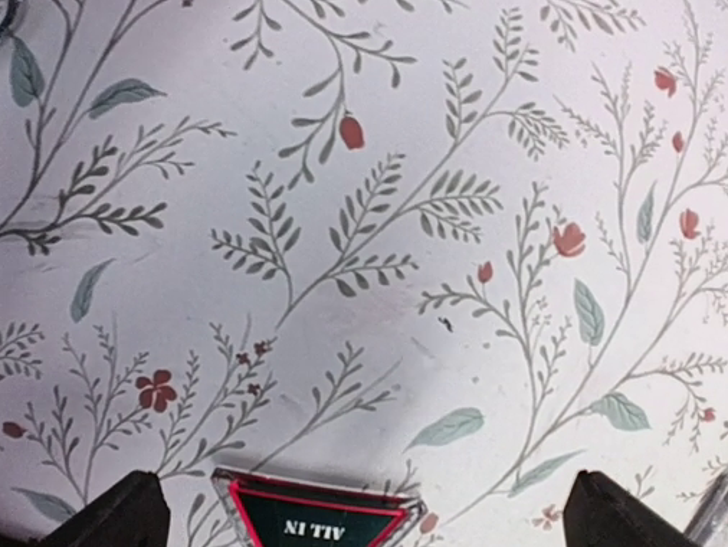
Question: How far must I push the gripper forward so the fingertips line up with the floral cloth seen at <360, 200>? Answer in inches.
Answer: 3.1 inches.

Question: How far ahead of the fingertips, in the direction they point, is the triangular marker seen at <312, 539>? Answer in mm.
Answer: 24 millimeters.

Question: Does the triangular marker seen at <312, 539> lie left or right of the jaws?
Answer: Left.

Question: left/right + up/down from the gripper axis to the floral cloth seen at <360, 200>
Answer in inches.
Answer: Left 0.1 inches / up 1.5 inches.

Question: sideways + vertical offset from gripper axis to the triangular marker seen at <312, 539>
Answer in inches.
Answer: Left 0.7 inches / down 2.1 inches.

